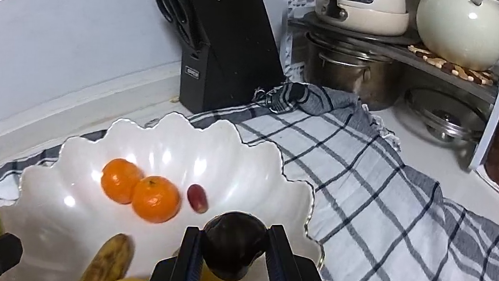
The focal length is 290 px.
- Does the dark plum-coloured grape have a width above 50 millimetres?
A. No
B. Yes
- A
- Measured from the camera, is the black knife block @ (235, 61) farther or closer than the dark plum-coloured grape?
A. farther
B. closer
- A
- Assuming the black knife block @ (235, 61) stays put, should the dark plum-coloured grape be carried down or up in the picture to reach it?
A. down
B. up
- B
